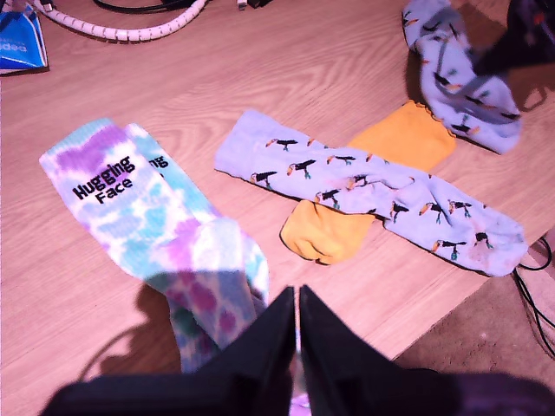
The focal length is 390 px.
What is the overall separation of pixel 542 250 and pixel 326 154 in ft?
3.864

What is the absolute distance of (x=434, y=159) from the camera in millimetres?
403

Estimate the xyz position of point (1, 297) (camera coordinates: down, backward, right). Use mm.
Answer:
(67, -308, -222)

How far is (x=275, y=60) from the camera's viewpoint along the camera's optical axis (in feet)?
1.477

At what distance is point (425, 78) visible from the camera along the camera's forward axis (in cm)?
42.4

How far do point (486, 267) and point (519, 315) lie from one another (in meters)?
0.975

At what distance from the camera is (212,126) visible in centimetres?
40.1

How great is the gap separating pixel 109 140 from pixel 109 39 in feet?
0.517

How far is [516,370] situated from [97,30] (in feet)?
4.059

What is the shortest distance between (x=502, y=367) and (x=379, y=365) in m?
1.219

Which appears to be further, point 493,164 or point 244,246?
point 493,164

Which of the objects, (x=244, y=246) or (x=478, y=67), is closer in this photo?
(x=244, y=246)

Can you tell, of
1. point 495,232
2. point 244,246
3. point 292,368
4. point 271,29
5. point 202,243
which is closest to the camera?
point 292,368

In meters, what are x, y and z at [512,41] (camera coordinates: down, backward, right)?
(-0.150, -0.344, 0.201)

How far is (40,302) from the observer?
310 millimetres

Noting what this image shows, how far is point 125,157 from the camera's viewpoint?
1.128 feet

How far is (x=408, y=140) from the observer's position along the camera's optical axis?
0.406m

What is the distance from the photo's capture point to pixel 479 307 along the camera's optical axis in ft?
3.749

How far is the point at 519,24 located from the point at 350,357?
353mm

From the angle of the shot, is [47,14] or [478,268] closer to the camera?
[478,268]

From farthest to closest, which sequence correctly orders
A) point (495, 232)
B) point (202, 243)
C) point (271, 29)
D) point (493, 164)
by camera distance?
point (271, 29)
point (493, 164)
point (495, 232)
point (202, 243)

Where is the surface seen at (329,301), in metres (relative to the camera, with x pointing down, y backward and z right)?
(0.076, -0.337, 0.039)

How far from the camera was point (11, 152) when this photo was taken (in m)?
0.363
